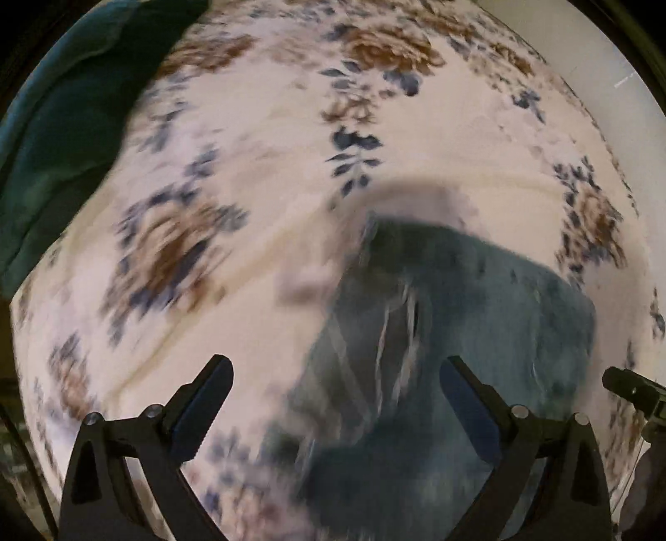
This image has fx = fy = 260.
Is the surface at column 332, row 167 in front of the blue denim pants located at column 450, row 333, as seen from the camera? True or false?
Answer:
false
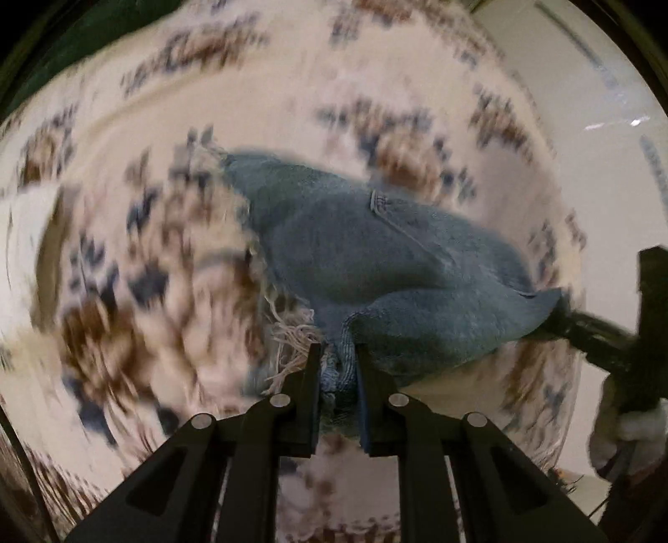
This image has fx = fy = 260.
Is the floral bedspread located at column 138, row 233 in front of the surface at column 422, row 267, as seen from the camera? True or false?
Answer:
false
